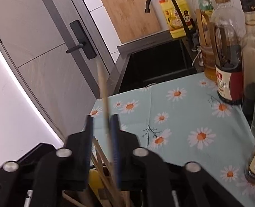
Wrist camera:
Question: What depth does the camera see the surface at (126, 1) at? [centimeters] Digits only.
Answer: 82.3

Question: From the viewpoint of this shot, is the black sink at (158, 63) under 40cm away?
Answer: No

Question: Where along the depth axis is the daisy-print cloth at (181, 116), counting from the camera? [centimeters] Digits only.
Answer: 42.8

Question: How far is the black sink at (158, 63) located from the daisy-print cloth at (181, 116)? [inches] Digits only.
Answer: 23.1

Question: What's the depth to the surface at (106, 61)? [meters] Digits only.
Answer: 1.117

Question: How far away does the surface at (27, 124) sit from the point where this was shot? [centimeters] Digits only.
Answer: 143.4

